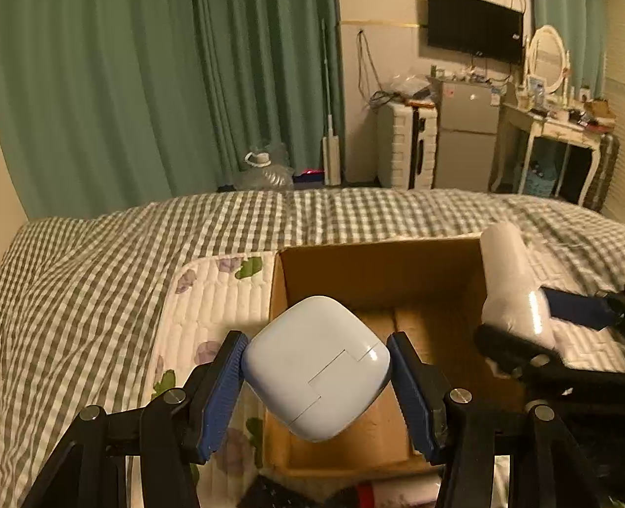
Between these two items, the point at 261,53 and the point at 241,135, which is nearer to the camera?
the point at 261,53

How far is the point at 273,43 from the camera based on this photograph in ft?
5.45

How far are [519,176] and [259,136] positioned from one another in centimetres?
185.5

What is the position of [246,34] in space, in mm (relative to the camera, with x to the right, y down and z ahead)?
(-447, -1485, 1618)

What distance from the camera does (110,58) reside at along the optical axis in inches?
31.88

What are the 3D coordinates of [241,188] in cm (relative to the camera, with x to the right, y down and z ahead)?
(-36.6, -33.8, 150.6)

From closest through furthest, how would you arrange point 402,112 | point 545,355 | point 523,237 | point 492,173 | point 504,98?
1. point 545,355
2. point 523,237
3. point 402,112
4. point 504,98
5. point 492,173

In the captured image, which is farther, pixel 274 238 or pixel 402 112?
pixel 402 112

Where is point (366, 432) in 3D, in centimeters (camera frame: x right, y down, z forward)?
(5.1, 16.9, 24.7)

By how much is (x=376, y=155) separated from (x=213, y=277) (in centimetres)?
191.6

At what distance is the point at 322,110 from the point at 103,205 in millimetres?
1539

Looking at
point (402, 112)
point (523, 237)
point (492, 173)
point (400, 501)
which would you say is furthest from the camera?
point (492, 173)

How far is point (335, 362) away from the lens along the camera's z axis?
9.9 cm

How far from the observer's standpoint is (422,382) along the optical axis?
0.260 feet

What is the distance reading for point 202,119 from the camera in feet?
5.84

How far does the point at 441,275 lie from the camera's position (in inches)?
11.86

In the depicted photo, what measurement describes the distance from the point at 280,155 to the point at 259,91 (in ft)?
1.71

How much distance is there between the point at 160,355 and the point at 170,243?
19.7cm

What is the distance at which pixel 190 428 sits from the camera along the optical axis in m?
0.06

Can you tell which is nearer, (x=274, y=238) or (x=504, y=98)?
(x=274, y=238)

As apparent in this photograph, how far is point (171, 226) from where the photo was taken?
464mm

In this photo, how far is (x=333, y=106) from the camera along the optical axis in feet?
6.26

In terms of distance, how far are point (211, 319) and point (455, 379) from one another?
11.01 inches
